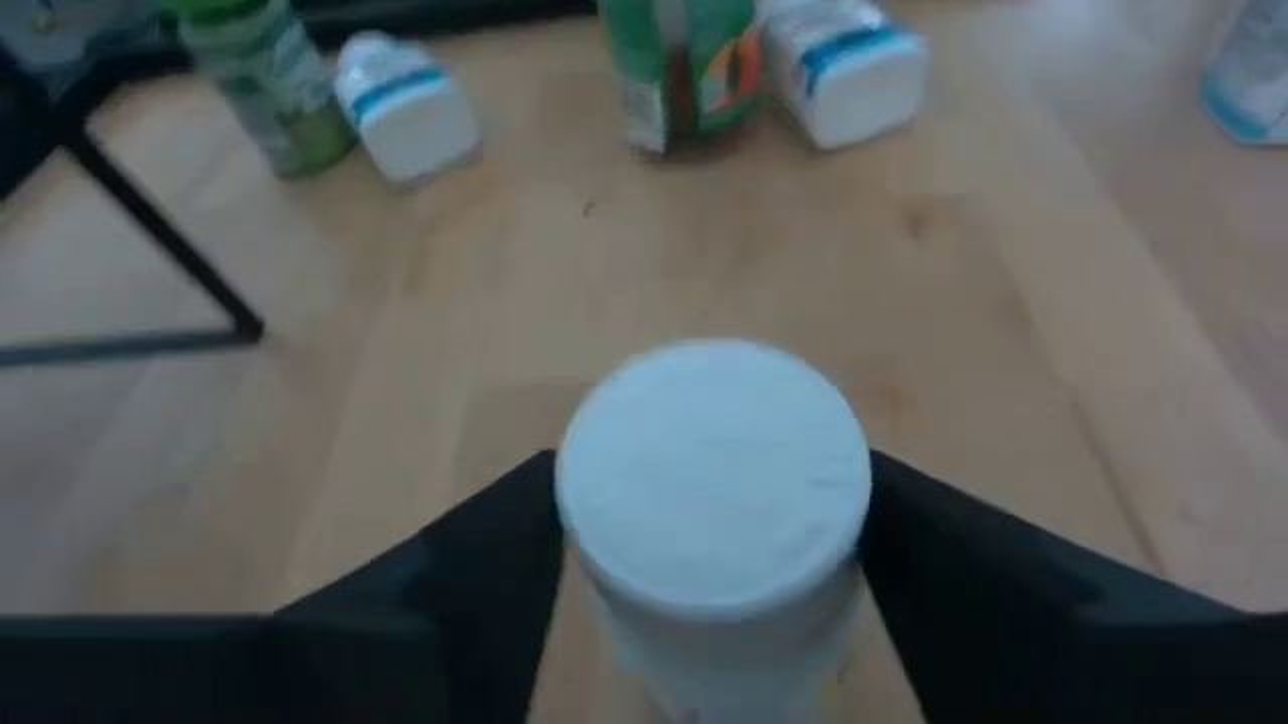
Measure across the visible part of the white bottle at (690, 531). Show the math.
Physical size ≈ 3.8 cm
Opposite edges: (568, 531), (860, 531)
Size in the image = 860 − 568 = 292 px
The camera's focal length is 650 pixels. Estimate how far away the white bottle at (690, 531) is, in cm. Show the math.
Distance = focal length × physical size / size in the image = 650 × 3.8 / 292 = 8.5 cm
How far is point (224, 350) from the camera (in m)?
0.258
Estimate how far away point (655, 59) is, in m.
0.255
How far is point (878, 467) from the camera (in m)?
0.096
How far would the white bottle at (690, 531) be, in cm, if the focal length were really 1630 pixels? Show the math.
Distance = focal length × physical size / size in the image = 1630 × 3.8 / 292 = 21.2 cm
